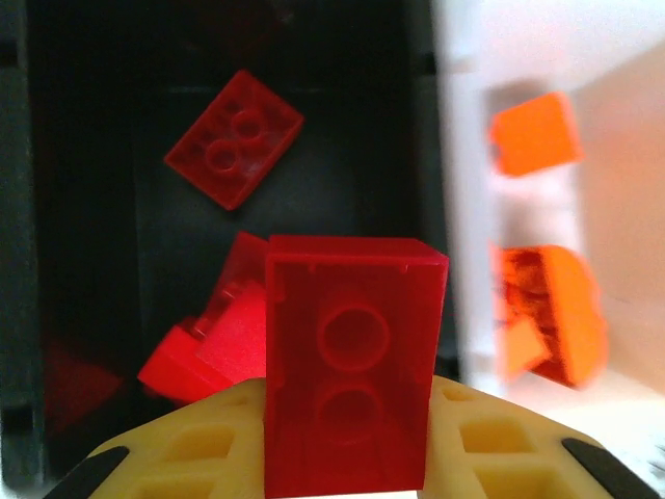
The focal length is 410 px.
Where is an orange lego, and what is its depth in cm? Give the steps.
Position in the image: (534, 134)
Edges: (525, 103), (542, 167)
Apparent span = √((542 − 525)² + (167 − 103)²) = 66 px
True span ≈ 3.0 cm
Distance from the camera = focal length × true span ÷ apparent span = 410 × 3.0 ÷ 66 = 18.6 cm
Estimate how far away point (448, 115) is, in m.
0.118
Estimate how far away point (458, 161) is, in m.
0.118
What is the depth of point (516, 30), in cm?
14.8
